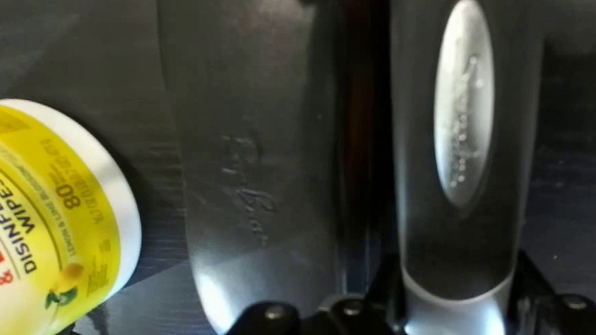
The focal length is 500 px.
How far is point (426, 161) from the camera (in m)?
0.128
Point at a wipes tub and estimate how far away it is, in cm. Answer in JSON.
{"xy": [28, 240], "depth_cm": 18.1}
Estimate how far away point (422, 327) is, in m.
0.150
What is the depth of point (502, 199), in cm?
12.9
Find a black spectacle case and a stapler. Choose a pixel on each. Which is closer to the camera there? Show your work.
Black spectacle case: at (259, 159), depth ≈ 16.3 cm
Stapler: at (462, 173), depth ≈ 12.6 cm
Comparison: 12.6 < 16.3
Answer: stapler
